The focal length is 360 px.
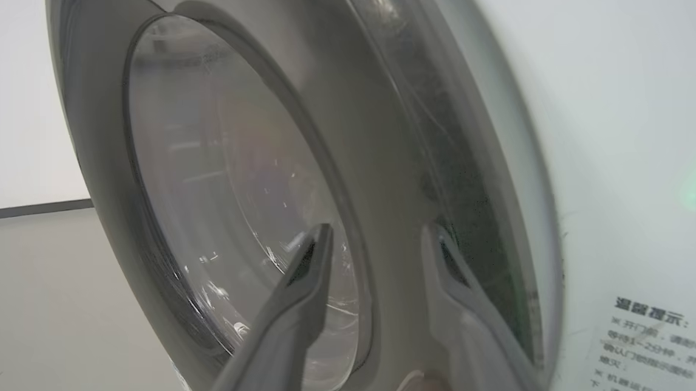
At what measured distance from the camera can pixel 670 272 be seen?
0.414ft

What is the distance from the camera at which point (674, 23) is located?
0.104m

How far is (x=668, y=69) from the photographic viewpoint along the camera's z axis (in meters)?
0.110

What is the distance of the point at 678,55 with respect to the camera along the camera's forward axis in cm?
10.6

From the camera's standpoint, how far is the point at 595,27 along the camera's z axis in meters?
0.123

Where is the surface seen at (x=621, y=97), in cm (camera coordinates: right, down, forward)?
(9.5, -3.4, 12.2)

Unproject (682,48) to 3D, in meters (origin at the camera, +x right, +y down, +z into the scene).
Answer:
(0.102, -0.045, 0.105)

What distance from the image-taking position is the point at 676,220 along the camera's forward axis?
12.0 centimetres

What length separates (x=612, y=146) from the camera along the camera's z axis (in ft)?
0.420

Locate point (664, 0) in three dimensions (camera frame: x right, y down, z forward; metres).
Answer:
(0.096, -0.059, 0.104)

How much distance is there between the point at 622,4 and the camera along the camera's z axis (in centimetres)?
11.4

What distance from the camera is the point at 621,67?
12.1cm
